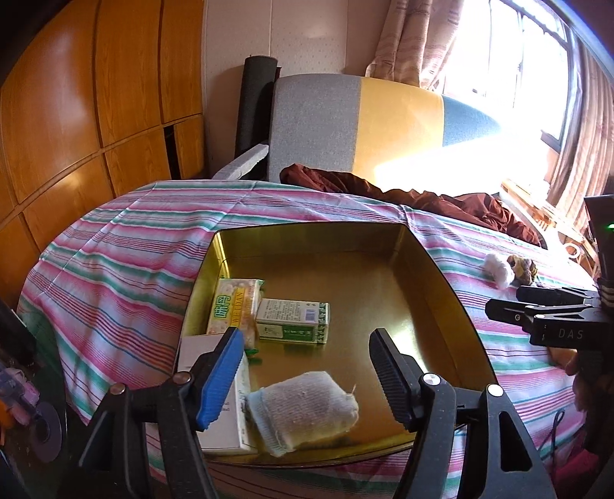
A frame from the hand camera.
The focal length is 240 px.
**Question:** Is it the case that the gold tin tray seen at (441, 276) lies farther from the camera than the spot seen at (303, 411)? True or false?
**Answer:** True

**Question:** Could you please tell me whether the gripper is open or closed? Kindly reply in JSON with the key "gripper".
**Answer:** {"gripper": "open"}

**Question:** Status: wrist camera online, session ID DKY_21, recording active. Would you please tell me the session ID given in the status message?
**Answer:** The session ID is DKY_21.

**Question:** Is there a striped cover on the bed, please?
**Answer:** Yes, there is.

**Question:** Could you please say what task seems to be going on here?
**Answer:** Sorting items in a tray

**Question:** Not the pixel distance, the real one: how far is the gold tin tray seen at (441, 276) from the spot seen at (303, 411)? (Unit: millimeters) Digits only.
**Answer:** 209

